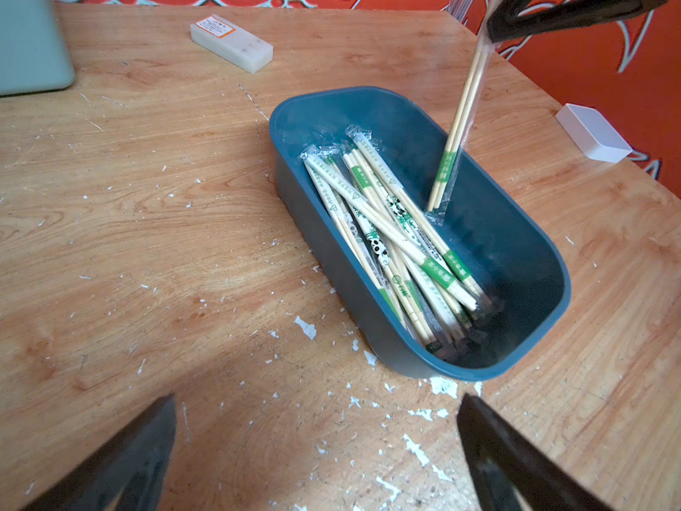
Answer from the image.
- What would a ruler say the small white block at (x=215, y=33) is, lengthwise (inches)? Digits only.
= 4
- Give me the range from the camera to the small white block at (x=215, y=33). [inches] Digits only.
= 14
